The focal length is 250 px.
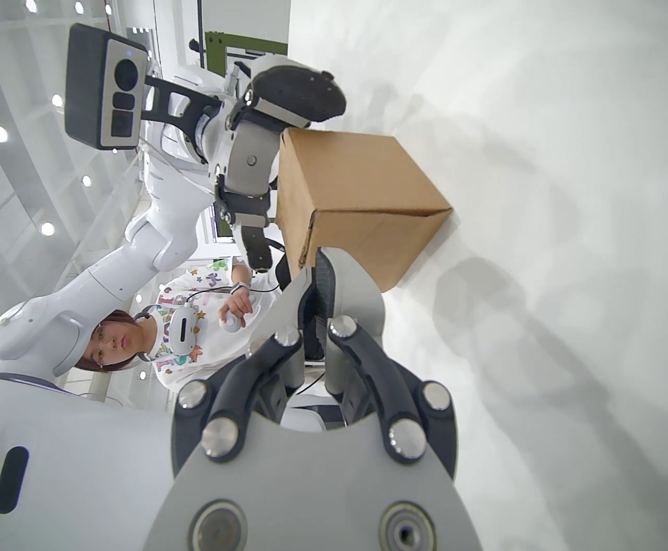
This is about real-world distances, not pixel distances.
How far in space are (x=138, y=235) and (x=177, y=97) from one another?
34.1 cm

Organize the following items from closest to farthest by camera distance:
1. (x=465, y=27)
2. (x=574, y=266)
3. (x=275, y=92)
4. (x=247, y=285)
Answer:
(x=574, y=266) → (x=465, y=27) → (x=275, y=92) → (x=247, y=285)

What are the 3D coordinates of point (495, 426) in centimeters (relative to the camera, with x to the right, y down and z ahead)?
(8.5, 8.4, 11.9)

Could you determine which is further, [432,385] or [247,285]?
[247,285]

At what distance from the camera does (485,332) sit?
0.12 m

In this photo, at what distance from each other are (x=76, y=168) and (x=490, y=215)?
6.37 meters

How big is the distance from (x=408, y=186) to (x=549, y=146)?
0.215ft

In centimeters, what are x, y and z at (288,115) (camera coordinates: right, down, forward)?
(-2.8, -10.1, 16.9)

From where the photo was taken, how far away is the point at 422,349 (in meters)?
0.17

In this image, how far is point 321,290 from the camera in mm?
110

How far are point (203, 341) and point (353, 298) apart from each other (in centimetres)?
88.4

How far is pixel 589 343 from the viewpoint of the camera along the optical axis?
0.264 feet

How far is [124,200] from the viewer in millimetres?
5307

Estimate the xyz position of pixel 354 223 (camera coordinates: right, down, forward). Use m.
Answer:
(0.012, -0.019, 0.126)

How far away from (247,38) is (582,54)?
787 mm

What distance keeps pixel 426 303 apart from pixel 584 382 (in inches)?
3.51

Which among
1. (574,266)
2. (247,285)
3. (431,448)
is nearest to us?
(431,448)

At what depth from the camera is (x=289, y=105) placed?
0.16m

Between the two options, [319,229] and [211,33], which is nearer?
[319,229]

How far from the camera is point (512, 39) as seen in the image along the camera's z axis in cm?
9.4

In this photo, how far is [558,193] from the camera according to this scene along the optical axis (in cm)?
8.7

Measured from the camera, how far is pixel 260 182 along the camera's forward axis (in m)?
0.21

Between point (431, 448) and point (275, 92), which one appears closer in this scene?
point (431, 448)
